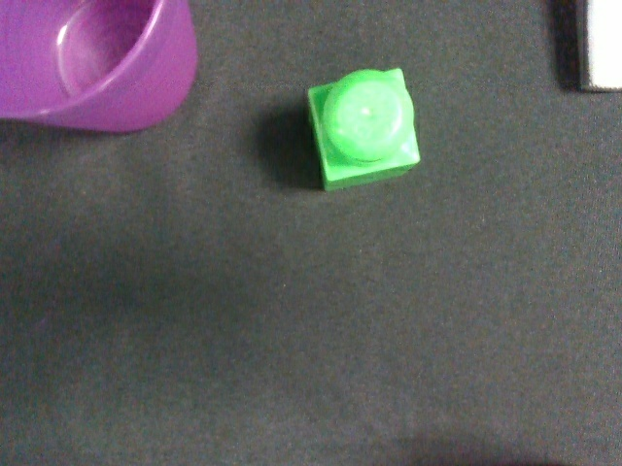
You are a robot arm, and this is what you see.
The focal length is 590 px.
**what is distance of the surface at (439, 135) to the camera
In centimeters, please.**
22.7 centimetres

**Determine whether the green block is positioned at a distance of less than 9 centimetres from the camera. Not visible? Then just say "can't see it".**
No

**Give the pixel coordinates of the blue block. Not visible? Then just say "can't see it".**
can't see it

